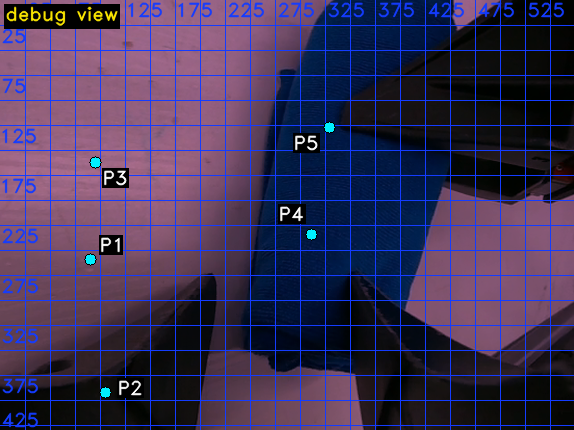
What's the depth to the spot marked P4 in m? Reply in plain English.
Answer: Around 0.145 m.
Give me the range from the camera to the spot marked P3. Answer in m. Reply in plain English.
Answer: Estimated at 0.141 m.
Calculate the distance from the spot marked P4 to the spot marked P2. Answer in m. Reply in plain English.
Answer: 0.091 m
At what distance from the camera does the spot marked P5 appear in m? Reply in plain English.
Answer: Roughly 0.158 m.
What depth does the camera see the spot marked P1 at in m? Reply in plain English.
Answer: It's 0.137 m away.
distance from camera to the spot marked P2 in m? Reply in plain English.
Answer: Close to 0.064 m.
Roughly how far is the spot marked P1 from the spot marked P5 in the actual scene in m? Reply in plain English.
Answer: About 0.098 m apart.
